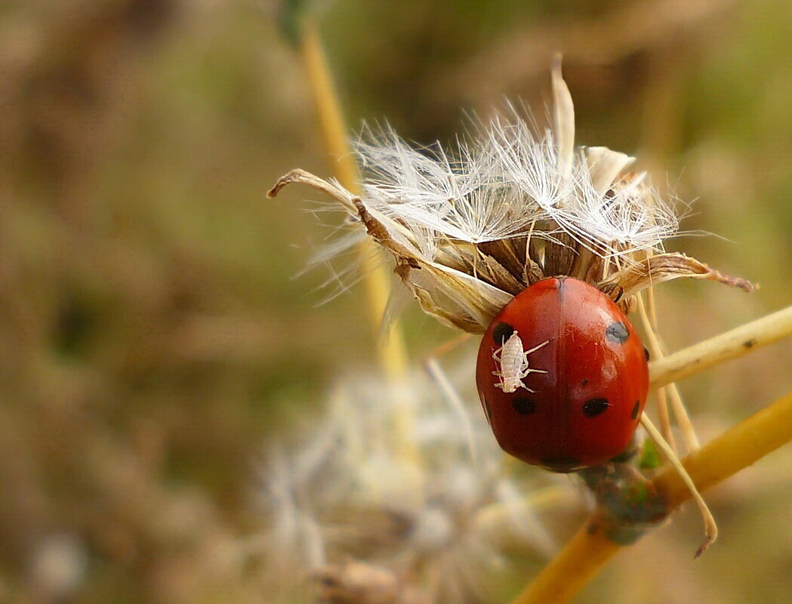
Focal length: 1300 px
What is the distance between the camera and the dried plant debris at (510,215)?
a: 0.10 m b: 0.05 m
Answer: b
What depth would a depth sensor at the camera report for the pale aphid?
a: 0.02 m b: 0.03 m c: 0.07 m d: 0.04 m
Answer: d
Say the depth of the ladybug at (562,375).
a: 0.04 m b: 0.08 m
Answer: a
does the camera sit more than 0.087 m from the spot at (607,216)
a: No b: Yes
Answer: a
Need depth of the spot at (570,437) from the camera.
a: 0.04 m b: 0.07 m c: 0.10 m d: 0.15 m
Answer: a
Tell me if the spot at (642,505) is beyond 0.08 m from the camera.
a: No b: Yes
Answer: a
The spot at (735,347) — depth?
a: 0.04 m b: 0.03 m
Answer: a
